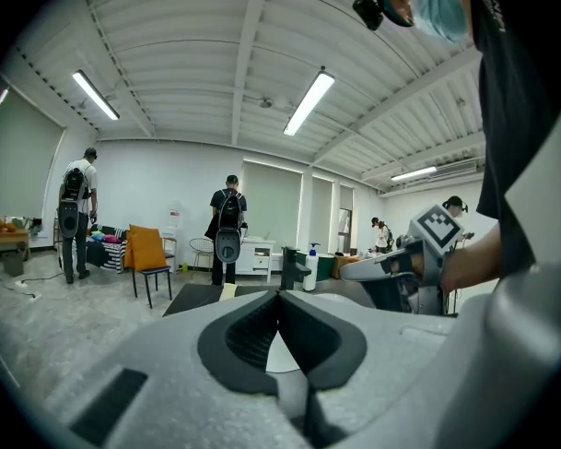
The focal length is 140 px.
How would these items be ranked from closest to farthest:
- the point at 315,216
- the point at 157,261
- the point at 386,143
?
the point at 157,261 → the point at 386,143 → the point at 315,216

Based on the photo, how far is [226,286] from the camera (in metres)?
0.494

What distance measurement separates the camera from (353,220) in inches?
158.83

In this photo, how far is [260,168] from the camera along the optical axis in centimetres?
314.7

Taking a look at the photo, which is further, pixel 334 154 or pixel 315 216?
pixel 315 216

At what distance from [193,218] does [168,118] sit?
212.3cm

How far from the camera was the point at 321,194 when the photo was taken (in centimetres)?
367.5

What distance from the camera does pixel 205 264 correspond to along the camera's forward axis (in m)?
2.606

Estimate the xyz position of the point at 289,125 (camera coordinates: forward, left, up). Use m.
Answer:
(1.854, -0.147, 1.506)

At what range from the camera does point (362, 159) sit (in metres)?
2.979

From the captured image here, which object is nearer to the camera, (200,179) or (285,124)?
(285,124)

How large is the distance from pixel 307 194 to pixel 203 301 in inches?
133.83

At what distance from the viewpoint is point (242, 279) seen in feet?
8.057

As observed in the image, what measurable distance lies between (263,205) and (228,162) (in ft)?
4.105

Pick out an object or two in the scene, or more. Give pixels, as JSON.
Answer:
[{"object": "bottle", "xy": [311, 267]}]

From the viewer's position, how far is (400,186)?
372.3cm

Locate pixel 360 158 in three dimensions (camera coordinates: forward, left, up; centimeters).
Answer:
(296.5, -197.9, 162.8)

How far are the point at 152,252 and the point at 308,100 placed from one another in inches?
101.55
